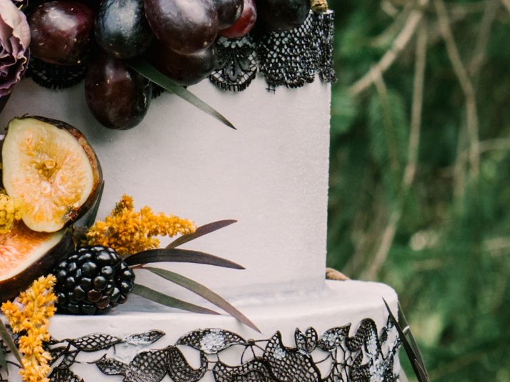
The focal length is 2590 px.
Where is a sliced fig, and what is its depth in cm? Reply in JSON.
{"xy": [49, 174], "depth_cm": 94.7}
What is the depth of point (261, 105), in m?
0.991
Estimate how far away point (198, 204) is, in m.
0.984
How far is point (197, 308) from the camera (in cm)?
95.5
